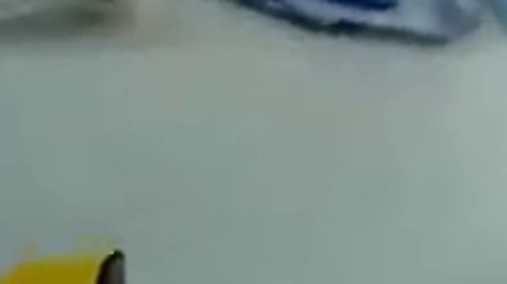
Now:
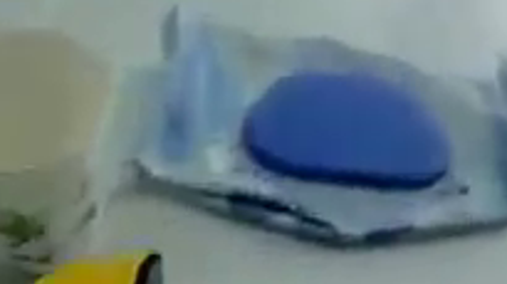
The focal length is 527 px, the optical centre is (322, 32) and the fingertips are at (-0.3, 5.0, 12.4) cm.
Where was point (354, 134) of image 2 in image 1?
out of view
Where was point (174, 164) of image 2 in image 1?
out of view
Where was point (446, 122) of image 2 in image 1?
out of view
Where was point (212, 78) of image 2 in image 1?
out of view
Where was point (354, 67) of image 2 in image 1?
out of view
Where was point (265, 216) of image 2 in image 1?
[263, 1]
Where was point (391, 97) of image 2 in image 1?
out of view
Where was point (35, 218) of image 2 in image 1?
out of view
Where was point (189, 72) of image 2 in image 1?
out of view
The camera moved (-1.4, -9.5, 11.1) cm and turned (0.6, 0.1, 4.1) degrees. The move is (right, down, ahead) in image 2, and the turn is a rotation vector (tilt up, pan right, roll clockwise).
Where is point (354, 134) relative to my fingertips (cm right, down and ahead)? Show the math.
In image 1: out of view, so can't triangulate
Depth by eye ≈ 26.7 cm
Right of the camera = (x - centre x) · depth / focal length = (354 - 322) · 26.7 / 527 = 1.6 cm
Down from the camera = (y - centre y) · depth / focal length = (134 - 32) · 26.7 / 527 = 5.2 cm
From the fingertips = (right, down, depth) - fingertips = (1.6, 5.2, 26.7) - (-0.3, 5.0, 12.4) = (1.9, 0.2, 14.3) cm
Between the fingers? no
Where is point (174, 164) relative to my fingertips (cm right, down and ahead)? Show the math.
In image 1: out of view, so can't triangulate
Depth by eye ≈ 22.6 cm
Right of the camera ≈ -6.7 cm
Down from the camera ≈ 5.9 cm
From the fingertips = (right, down, depth) - fingertips = (-6.7, 5.9, 22.6) - (-0.3, 5.0, 12.4) = (-6.4, 0.9, 10.2) cm
Between the fingers? no
